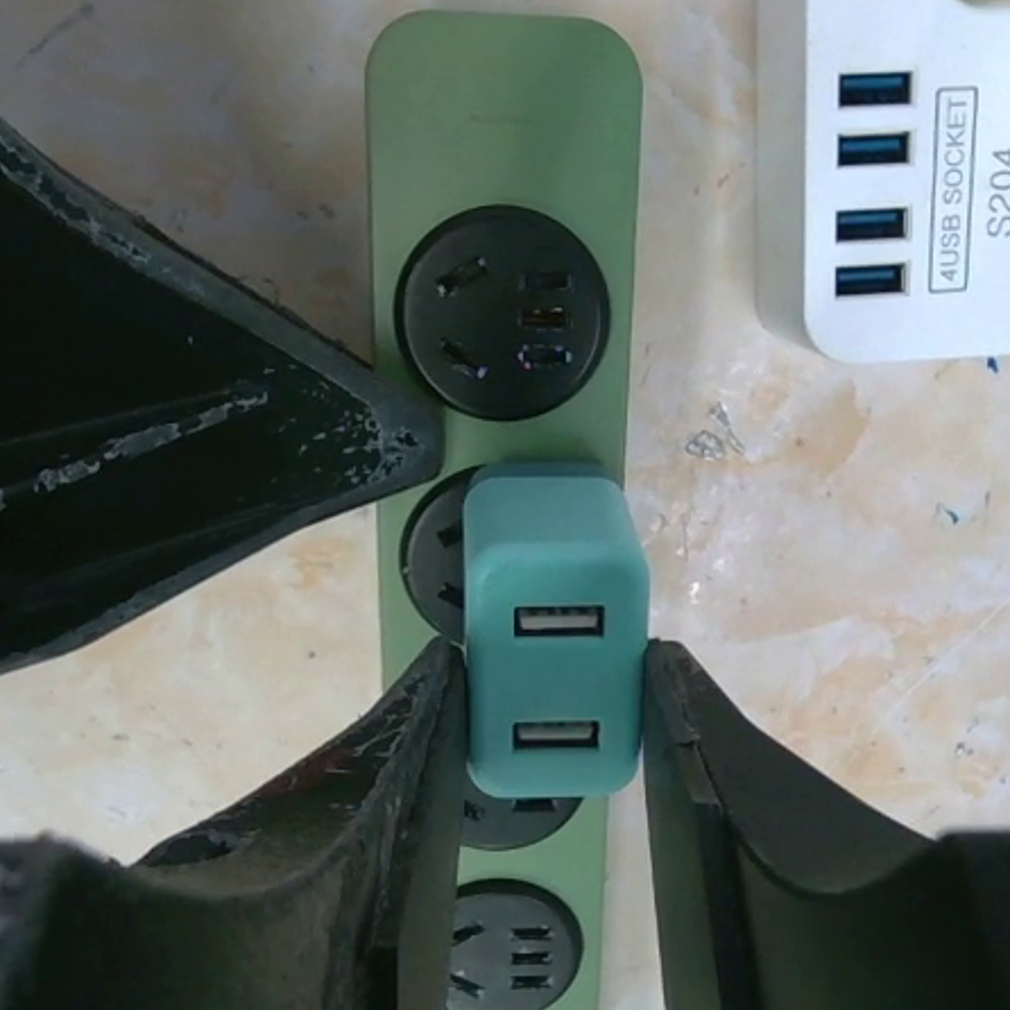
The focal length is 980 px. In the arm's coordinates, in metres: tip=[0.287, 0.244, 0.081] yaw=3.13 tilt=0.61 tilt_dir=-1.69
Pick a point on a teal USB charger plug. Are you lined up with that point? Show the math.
Teal USB charger plug: pixel (549, 623)
Where the gripper would land if it went straight down: (565, 651)
Gap right in the picture ≈ -0.002 m
Gap up in the picture ≈ 0.008 m
Picture right, in the arm's axes = (cos(yaw), sin(yaw)) = (cos(3.13), sin(3.13)) = (-1.000, 0.012)
Picture up, in the arm's axes = (-sin(yaw), cos(yaw)) = (-0.012, -1.000)
Move = gap right * picture right + gap up * picture up = -0.002 * (-1.000, 0.012) + 0.008 * (-0.012, -1.000) = (0.002, -0.008) m
Target = tip + move = (0.287, 0.244) + (0.002, -0.008) = (0.289, 0.236) m
Distance to move = sqrt(0.002^2 + (-0.008)^2) = 0.008 m
Lined up (within 0.02 m)? 0.008 < 0.02, so yes
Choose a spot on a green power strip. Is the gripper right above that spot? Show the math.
Green power strip: pixel (503, 137)
Where the gripper would land if it went straight down: (565, 651)
Gap right in the picture ≈ -0.008 m
Gap up in the picture ≈ 0.077 m
Picture right, in the arm's axes = (cos(yaw), sin(yaw)) = (cos(3.13), sin(3.13)) = (-1.000, 0.012)
Picture up, in the arm's axes = (-sin(yaw), cos(yaw)) = (-0.012, -1.000)
Move = gap right * picture right + gap up * picture up = -0.008 * (-1.000, 0.012) + 0.077 * (-0.012, -1.000) = (0.007, -0.077) m
Target = tip + move = (0.287, 0.244) + (0.007, -0.077) = (0.294, 0.167) m
Distance to move = sqrt(0.007^2 + (-0.077)^2) = 0.077 m
Lined up (within 0.02 m)? 0.077 >= 0.02, so no
